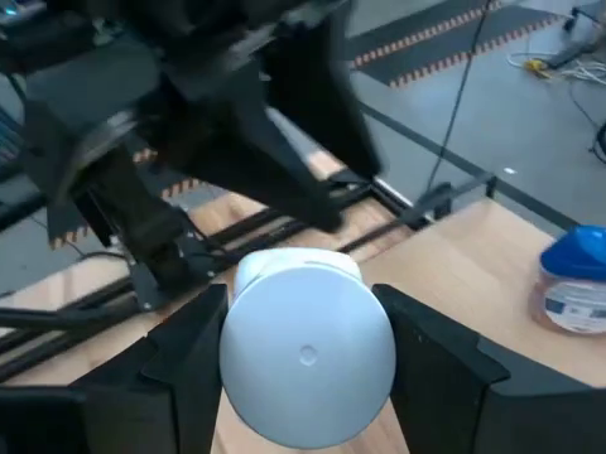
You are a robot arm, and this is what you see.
Query: From the camera, how far is the white-capped pale bottle at (306, 347), in cm? Tell me briefly.
Result: Depth: 8 centimetres.
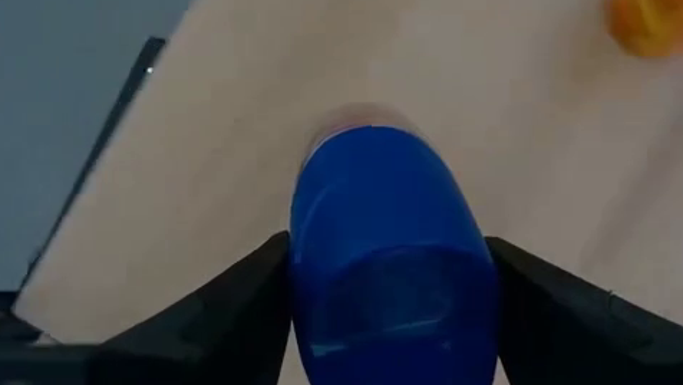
Query: From the camera, how far is the blue bottle at (389, 270), in cm? Tell me briefly.
Result: Depth: 8 centimetres.
